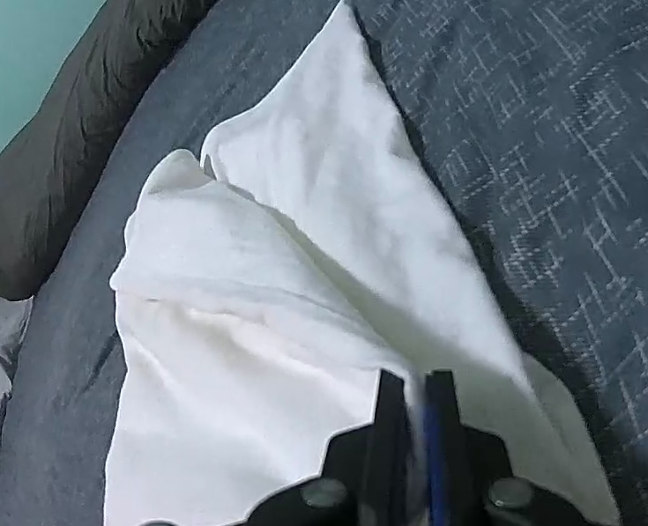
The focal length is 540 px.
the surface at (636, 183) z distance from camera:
13.3 centimetres
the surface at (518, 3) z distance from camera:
20.9 centimetres
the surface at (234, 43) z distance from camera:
60.4 centimetres
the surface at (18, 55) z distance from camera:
111.6 centimetres
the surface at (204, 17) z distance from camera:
87.2 centimetres
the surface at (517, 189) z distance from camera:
17.3 centimetres
